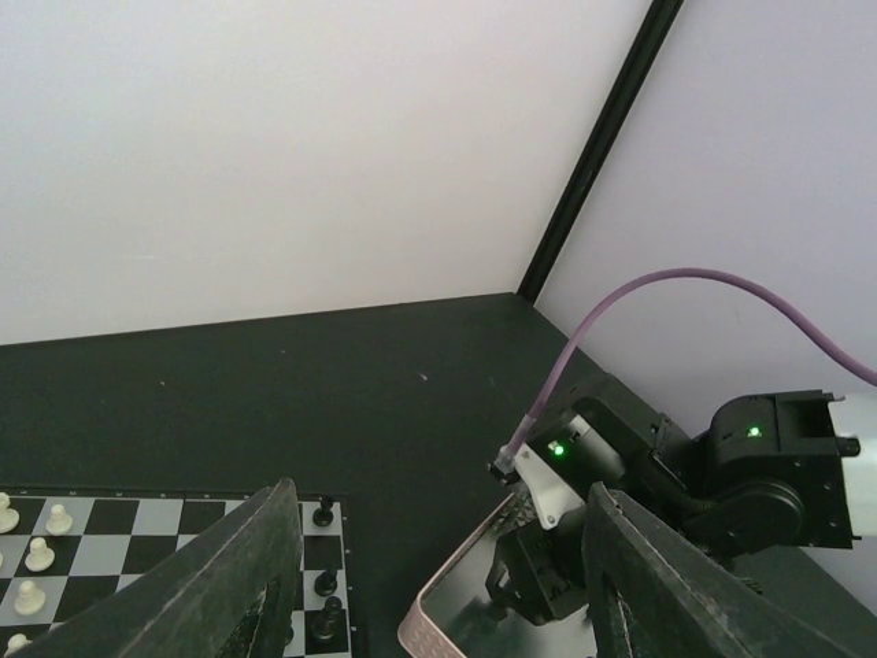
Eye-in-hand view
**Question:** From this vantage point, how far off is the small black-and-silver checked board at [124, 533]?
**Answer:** 39.8 centimeters.

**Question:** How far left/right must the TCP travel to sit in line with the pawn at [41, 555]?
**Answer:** Left by 27.6 centimeters.

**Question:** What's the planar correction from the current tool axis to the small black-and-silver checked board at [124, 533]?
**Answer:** Left by 24.1 centimeters; down by 23.7 centimeters.

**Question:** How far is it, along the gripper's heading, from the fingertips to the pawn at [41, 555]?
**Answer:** 18.6 centimeters.

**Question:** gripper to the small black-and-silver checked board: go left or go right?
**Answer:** Left.

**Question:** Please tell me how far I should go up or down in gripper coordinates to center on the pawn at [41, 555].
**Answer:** Down by 22.3 centimeters.

